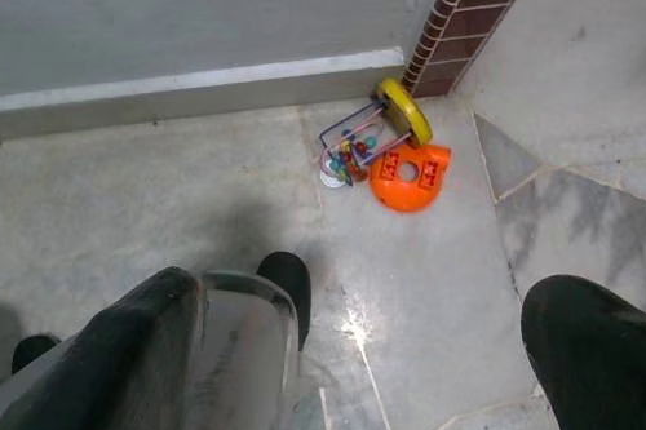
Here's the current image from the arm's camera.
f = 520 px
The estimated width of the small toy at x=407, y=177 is 8.8 centimeters.
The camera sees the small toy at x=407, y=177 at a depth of 63.6 centimeters.
